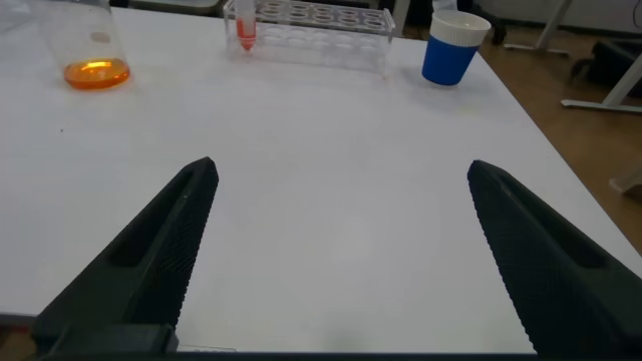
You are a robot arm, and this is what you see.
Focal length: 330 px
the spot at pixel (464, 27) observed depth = 41.0 centimetres
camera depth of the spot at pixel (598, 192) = 147.4 centimetres
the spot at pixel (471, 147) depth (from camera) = 38.8 centimetres
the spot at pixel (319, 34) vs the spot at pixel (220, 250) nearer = The spot at pixel (220, 250)
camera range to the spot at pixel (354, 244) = 27.5 centimetres
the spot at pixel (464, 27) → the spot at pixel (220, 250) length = 39.5 centimetres
